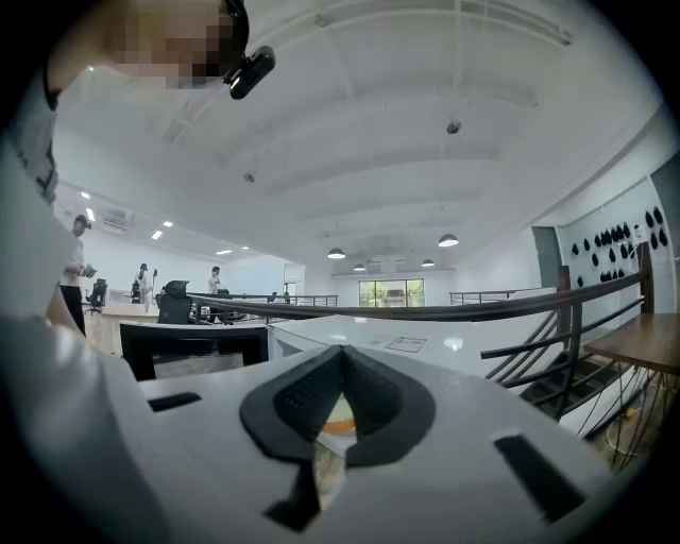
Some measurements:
1. I'm trying to figure out if point (451, 175) or point (439, 217) is closer to the camera. Which? Reply in plain English.
Going with point (451, 175).
2. I'm trying to figure out if point (390, 138) or point (347, 173) is closer to the camera. Which? Reply in plain English.
Going with point (390, 138).
3. I'm trying to figure out if point (332, 186) or point (198, 226) is closer to the camera. Which? Reply in plain English.
Going with point (198, 226).
4. Where along the depth axis is point (401, 176), counting from the camera, in feet? A rough figure will do. Reply in plain English.
I'd estimate 11 ft.
5. I'd like to know the distance between point (451, 175) and point (390, 138). Give it in feet. A rough figure will do. Reply in plain English.
Approximately 6 ft.
